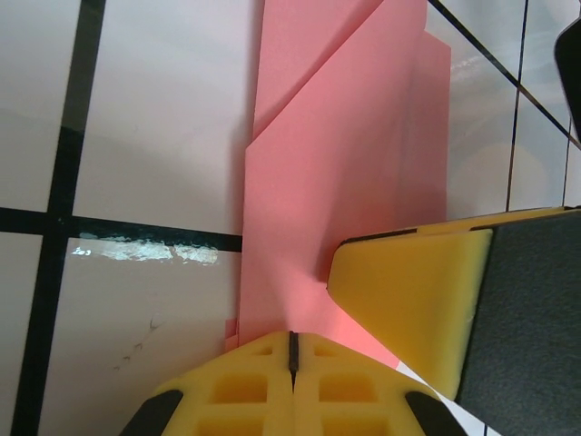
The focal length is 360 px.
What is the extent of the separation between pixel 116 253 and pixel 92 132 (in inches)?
0.92

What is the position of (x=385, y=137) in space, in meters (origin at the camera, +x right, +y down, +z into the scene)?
(0.032, -0.028, 0.121)

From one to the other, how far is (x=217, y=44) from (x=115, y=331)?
65mm

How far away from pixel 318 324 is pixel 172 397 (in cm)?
5.0

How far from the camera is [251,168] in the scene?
0.288 ft

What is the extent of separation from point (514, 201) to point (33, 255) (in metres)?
0.215

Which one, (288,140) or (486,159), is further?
(486,159)

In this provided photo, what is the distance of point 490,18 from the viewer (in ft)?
0.553

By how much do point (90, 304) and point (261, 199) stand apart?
0.044 m

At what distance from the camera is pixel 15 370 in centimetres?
6.1

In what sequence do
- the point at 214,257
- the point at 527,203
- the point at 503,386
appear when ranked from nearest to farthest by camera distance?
1. the point at 503,386
2. the point at 214,257
3. the point at 527,203

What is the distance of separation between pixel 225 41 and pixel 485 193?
14.4cm

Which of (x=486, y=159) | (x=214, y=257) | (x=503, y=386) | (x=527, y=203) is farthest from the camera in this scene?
(x=527, y=203)

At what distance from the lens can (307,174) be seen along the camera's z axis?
9.9cm

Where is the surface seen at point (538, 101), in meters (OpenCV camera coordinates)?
(0.150, -0.071, 0.213)

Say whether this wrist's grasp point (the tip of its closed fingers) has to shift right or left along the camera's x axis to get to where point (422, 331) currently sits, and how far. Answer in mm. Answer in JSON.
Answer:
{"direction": "right", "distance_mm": 26}

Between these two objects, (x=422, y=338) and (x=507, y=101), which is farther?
(x=507, y=101)

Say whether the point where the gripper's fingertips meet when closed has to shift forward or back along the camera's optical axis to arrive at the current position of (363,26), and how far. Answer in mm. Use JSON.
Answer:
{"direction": "forward", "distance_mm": 18}

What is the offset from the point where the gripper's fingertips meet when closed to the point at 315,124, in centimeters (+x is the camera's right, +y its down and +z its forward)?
(0.6, -6.1, 0.7)

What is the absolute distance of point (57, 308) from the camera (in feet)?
0.210

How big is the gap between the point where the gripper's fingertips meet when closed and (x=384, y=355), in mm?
46

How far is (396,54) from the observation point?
0.123 metres

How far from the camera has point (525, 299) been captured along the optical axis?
0.061m

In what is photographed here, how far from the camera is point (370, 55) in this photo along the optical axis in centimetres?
11.4

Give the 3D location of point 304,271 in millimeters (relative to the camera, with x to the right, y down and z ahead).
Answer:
(4, 14, 100)

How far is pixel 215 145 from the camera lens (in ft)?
0.270
